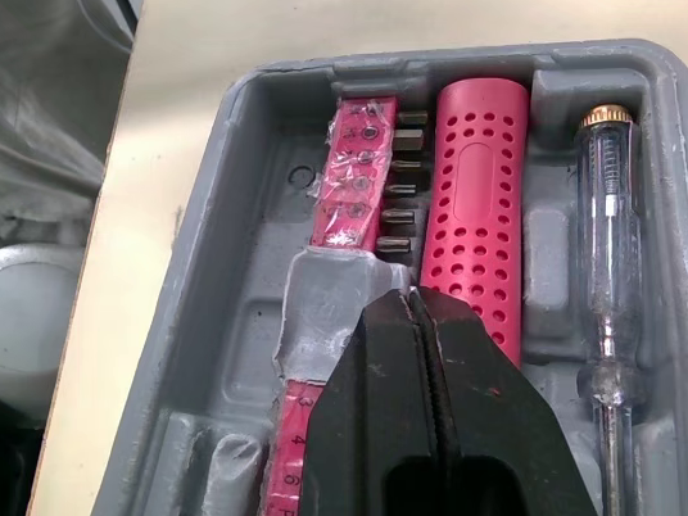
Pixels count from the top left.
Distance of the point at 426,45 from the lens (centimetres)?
around 15.2 centimetres
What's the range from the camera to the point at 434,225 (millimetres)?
around 114 millimetres
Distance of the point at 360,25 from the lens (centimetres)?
around 16.4 centimetres
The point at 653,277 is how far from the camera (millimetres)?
around 94 millimetres
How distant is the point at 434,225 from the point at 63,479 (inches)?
around 4.5 inches
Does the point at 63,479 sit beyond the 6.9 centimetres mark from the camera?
yes
